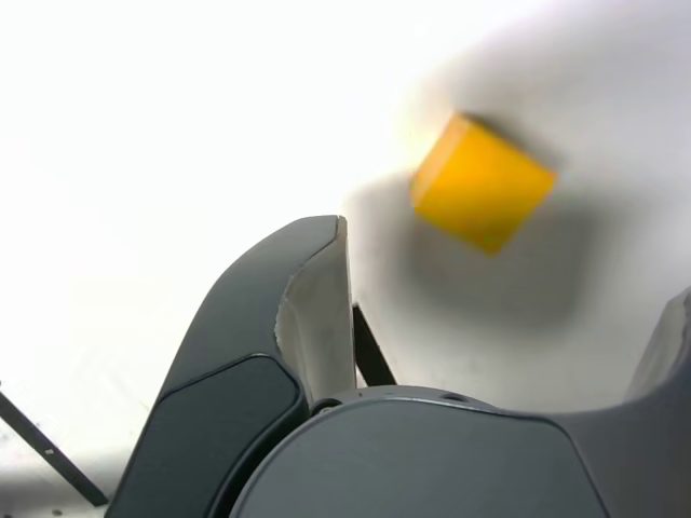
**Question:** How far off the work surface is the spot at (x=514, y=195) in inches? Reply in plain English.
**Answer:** Measured up from the work surface, the spot at (x=514, y=195) is at 1.6 in.

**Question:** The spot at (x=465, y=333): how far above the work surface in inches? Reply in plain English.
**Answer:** Measured up from the work surface, the spot at (x=465, y=333) is at 0.0 in.

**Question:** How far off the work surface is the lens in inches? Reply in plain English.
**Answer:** The camera is 8.0 in above the work surface.

